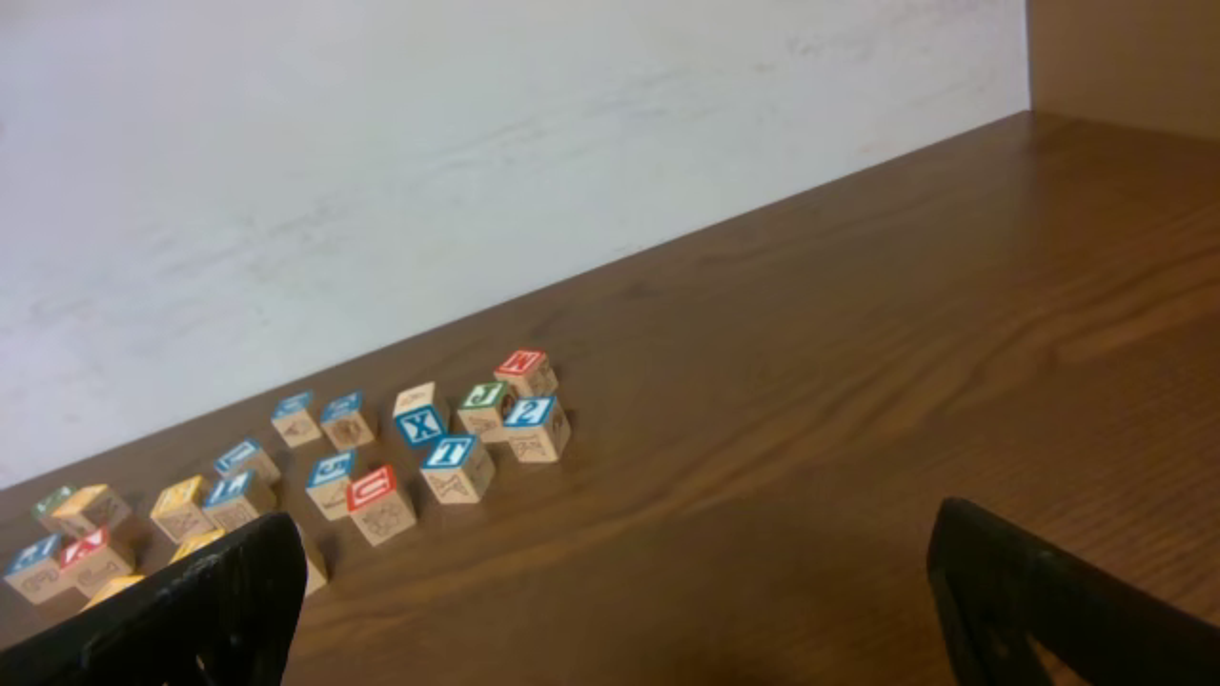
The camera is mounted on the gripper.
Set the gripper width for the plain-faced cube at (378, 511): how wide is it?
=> 3.2cm
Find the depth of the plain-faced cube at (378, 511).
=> 36.5cm
